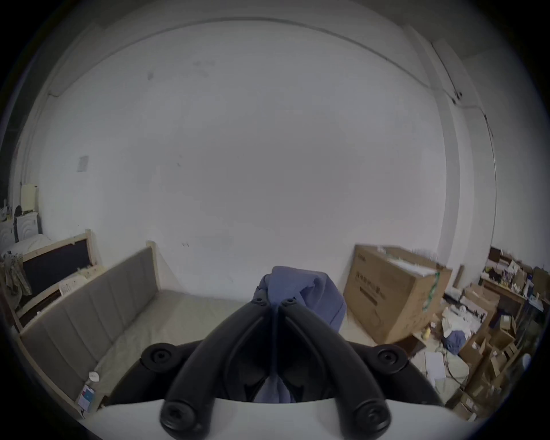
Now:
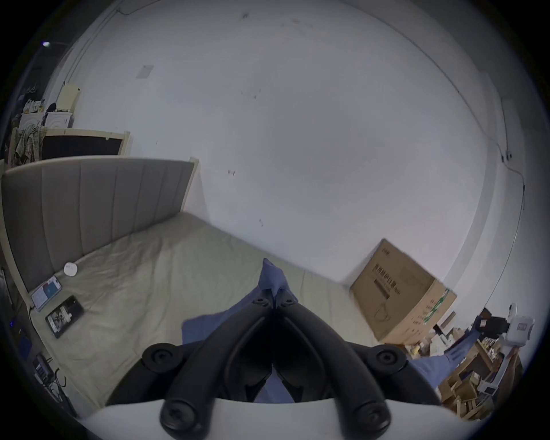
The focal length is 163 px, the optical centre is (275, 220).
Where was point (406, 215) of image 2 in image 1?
[371, 212]
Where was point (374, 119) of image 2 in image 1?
[301, 131]
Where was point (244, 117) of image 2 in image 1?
[175, 186]
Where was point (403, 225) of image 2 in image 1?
[371, 222]
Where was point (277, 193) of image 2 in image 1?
[232, 247]
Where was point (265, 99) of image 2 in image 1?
[186, 160]
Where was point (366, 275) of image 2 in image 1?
[351, 285]
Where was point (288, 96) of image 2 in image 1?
[206, 148]
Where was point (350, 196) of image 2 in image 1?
[303, 221]
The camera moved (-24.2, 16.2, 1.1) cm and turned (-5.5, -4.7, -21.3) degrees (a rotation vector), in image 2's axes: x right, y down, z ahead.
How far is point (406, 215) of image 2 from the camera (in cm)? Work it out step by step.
Match in image 1: (371, 212)
Lens distortion: too large to triangulate
Depth by eye ≈ 102.4 cm
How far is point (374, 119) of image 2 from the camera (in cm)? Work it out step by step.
Match in image 1: (301, 131)
Lens distortion: too large to triangulate
Depth by eye ≈ 87.5 cm
